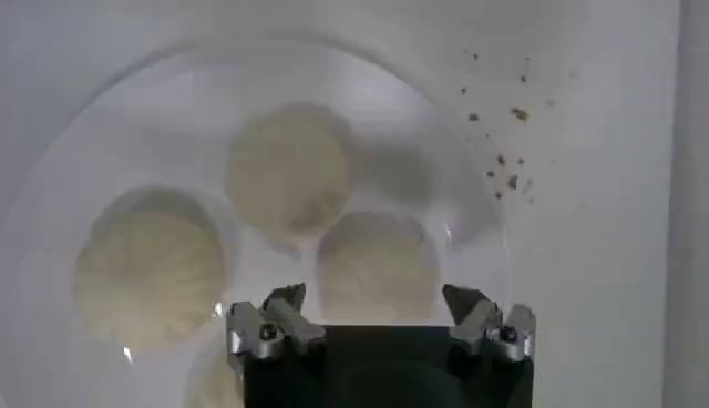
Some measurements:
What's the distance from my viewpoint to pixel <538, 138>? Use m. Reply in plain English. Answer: In this image, the depth of pixel <538, 138> is roughly 0.294 meters.
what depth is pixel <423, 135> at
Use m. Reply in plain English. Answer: Pixel <423, 135> lies at roughly 0.264 meters from the camera.
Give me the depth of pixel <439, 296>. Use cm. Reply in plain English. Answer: From where the picture was taken, pixel <439, 296> is about 26.9 centimeters away.
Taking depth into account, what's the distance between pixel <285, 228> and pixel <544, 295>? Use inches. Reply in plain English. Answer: The distance separating pixel <285, 228> and pixel <544, 295> is roughly 8.2 inches.
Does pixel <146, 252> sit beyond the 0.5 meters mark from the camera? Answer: no
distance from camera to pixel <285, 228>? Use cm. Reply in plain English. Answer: The depth of pixel <285, 228> is 25.1 centimeters.
